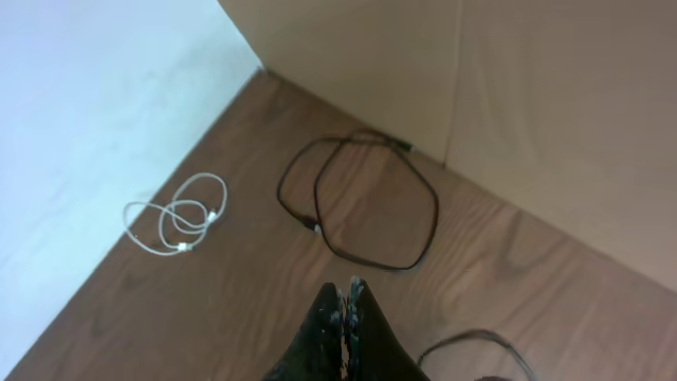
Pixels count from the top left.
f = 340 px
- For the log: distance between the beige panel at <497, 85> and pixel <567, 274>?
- 11.6 inches
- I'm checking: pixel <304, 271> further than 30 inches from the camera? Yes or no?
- No
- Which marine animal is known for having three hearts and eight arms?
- The octopus
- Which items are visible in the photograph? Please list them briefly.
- Cables, a brown surface, pale panels, gripper tips
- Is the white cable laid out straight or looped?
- The white cable is looped.
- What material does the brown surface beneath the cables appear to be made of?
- It appears to be made of wood or a wood-look material.
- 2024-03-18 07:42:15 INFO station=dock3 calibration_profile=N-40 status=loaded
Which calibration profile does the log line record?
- The log line records calibration profile N-40.
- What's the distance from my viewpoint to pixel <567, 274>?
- 17.6 inches
